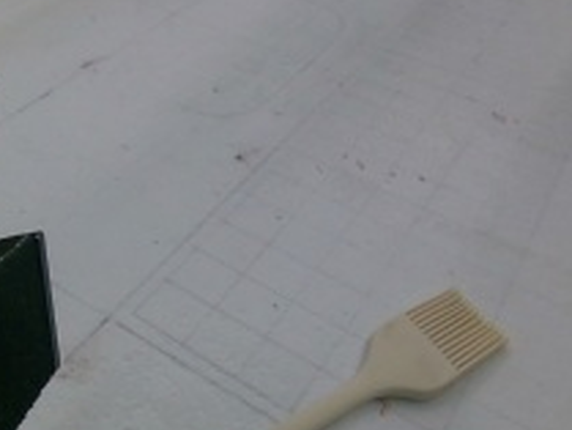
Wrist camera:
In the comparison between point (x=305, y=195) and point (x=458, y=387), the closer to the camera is point (x=458, y=387).
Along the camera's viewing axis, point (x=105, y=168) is 28.1 centimetres out.
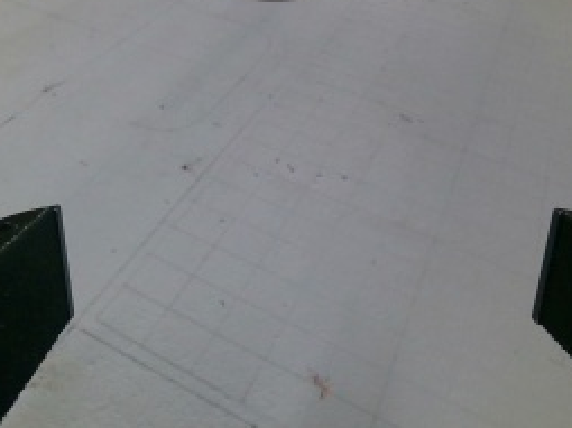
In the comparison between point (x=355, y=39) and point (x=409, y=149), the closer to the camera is point (x=409, y=149).
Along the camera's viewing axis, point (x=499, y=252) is 25.2 centimetres out.
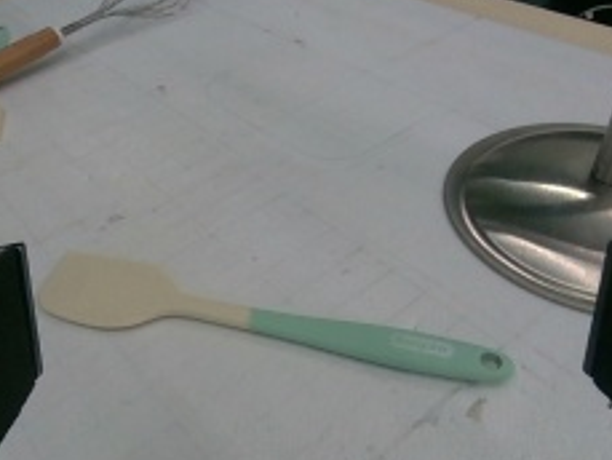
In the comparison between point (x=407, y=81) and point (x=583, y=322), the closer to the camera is point (x=583, y=322).
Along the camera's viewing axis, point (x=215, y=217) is 30.5 centimetres out.
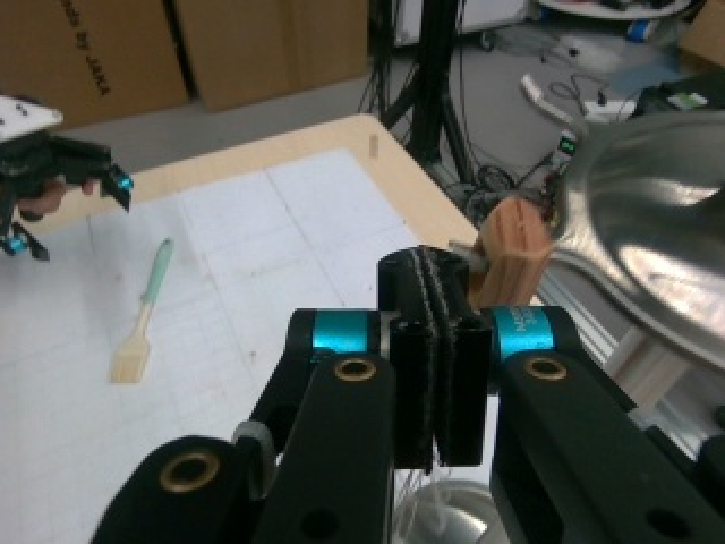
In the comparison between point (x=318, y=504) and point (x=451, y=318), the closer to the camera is point (x=318, y=504).
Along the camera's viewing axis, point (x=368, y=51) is 226.8 centimetres out.
